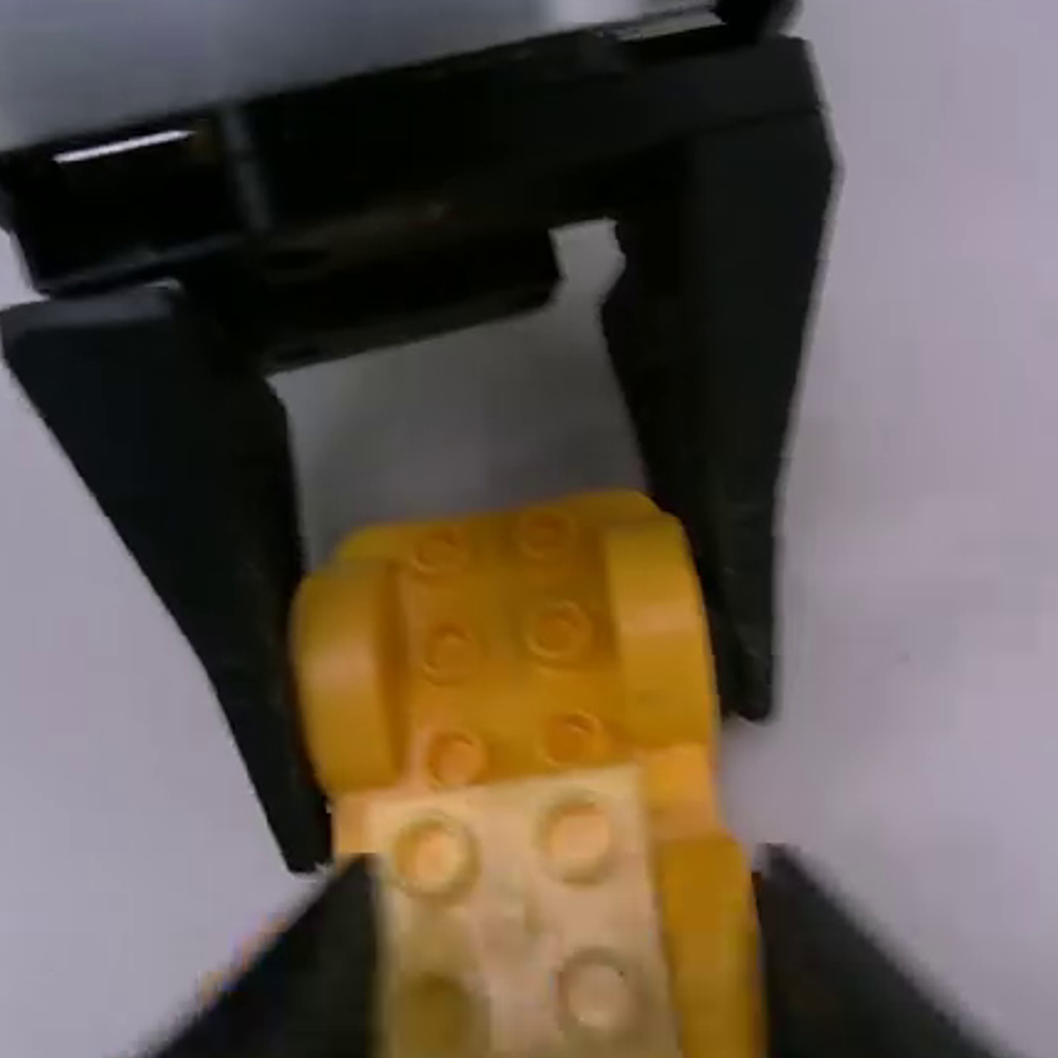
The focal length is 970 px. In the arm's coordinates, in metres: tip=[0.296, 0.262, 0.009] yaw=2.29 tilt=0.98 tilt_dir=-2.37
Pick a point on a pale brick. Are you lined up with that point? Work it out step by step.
Pale brick: at (527, 935)
Going straight down, the gripper lands at: (580, 917)
Gap right in the picture ≈ -0.006 m
Gap up in the picture ≈ -0.002 m
Picture right, in the arm's axes = (cos(yaw), sin(yaw)) = (cos(2.29), sin(2.29)) = (-0.659, 0.752)
Picture up, in the arm's axes = (-sin(yaw), cos(yaw)) = (-0.752, -0.659)
Move = gap right * picture right + gap up * picture up = -0.006 * (-0.659, 0.752) + (-0.002) * (-0.752, -0.659) = (0.005, -0.003) m
New position = tip + move = (0.296, 0.262) + (0.005, -0.003) = (0.301, 0.259) m
Distance to move = sqrt(0.005^2 + (-0.003)^2) = 0.006 m
Lined up (within 0.02 m)? 0.006 < 0.02, so yes
